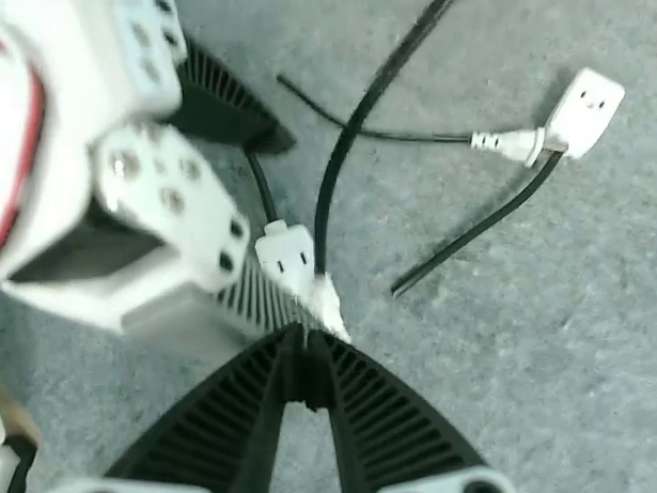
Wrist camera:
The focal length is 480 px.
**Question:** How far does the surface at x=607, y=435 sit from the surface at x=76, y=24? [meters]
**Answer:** 0.267 meters

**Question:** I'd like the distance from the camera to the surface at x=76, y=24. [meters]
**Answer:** 0.074 meters

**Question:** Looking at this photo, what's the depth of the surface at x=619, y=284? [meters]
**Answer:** 0.259 meters

